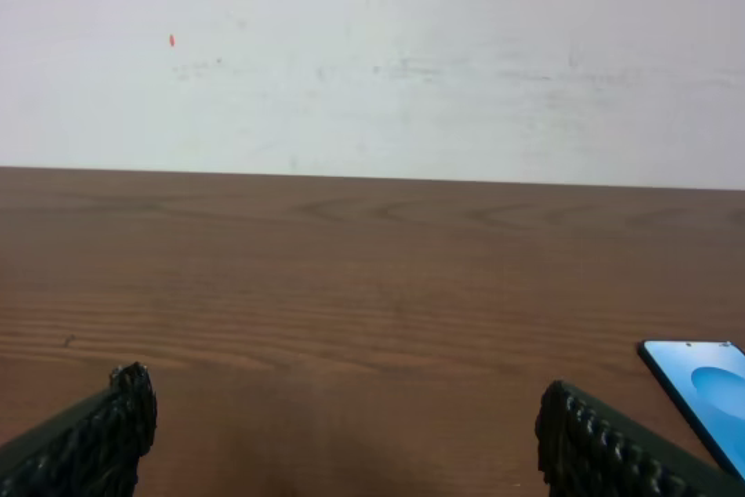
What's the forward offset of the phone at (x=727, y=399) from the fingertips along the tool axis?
151 mm
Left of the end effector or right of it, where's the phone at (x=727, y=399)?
right
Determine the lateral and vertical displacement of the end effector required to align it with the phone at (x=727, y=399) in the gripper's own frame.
right by 255 mm; down by 148 mm
